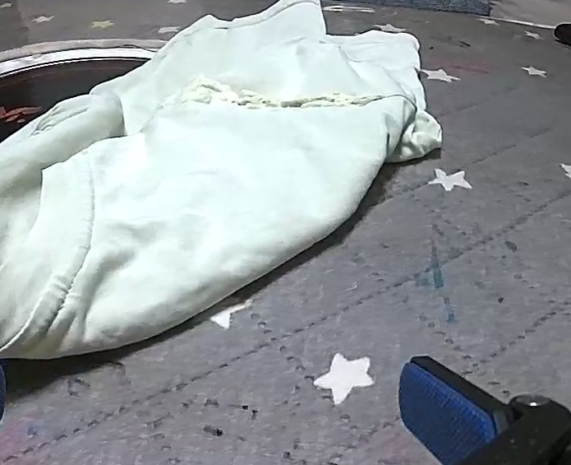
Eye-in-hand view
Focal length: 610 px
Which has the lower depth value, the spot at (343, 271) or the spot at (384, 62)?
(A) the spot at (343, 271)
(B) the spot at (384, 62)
A
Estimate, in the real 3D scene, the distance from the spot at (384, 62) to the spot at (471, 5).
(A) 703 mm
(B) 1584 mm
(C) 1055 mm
B
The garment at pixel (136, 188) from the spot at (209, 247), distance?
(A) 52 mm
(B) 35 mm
A
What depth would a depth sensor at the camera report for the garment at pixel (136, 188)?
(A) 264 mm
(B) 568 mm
A
